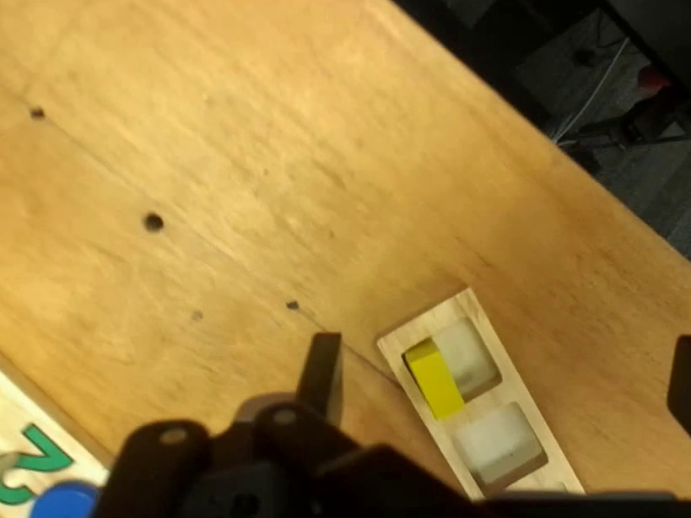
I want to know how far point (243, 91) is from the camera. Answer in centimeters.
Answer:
30 cm.
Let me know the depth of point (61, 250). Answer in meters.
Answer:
0.31 m.
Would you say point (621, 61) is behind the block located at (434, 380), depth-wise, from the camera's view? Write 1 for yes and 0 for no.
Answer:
1
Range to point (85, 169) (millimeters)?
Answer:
302 mm.
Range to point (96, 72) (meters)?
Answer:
0.30 m.
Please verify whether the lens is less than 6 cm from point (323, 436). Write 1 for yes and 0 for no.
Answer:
0
